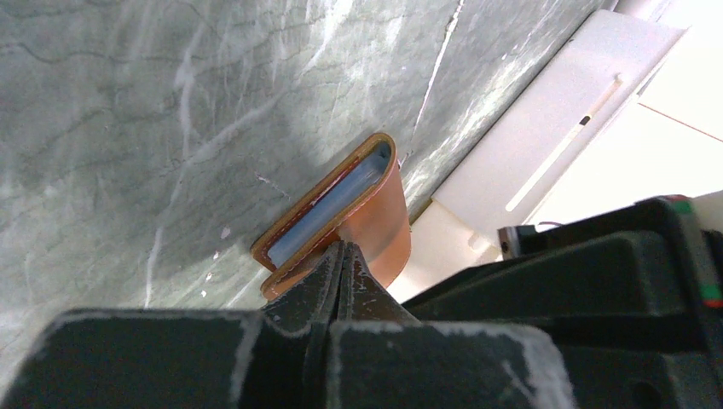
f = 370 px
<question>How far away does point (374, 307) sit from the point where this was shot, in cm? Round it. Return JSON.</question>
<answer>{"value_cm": 8}</answer>
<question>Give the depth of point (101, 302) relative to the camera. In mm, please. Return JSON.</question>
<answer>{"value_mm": 103}</answer>
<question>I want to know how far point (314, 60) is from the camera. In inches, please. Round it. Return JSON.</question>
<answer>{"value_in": 4}</answer>
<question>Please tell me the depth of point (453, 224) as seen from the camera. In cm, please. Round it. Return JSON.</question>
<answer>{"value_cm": 26}</answer>
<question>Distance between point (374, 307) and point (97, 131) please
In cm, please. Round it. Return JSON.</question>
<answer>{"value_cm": 7}</answer>
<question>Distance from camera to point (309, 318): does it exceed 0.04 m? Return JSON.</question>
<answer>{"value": true}</answer>
